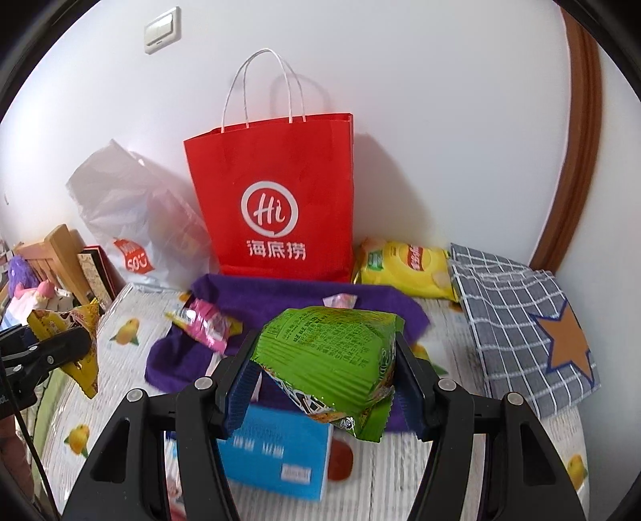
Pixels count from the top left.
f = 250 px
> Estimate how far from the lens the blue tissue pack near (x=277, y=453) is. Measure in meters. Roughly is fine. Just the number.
0.18
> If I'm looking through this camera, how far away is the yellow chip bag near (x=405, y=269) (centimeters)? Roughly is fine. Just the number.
40
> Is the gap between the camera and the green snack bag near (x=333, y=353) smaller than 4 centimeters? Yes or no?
no
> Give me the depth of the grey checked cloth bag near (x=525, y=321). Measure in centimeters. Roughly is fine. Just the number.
32
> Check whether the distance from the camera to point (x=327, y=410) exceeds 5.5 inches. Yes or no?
no
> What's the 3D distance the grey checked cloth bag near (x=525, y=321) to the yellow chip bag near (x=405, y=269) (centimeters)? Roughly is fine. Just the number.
24
